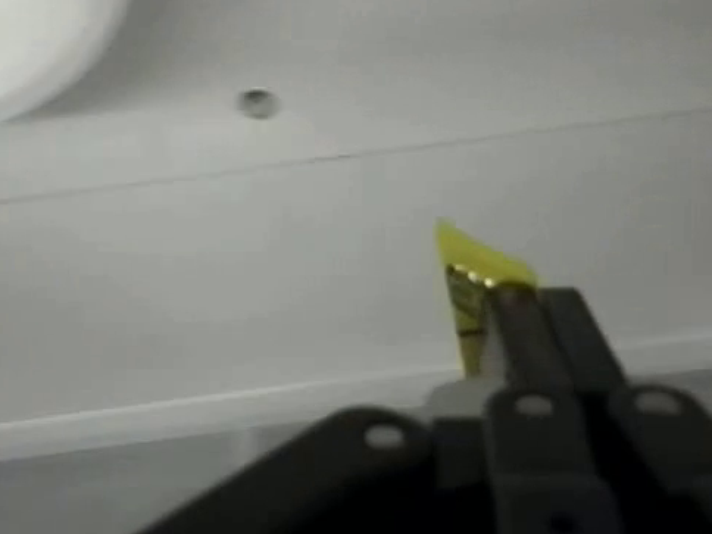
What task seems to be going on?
carrying a small item in the gripper
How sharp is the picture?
soft and somewhat blurry
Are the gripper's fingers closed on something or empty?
closed on something
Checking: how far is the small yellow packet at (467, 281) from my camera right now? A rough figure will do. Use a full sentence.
The camera sees the small yellow packet at (467, 281) at a depth of 175 millimetres.
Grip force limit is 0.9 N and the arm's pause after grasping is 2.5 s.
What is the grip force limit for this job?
0.9 N
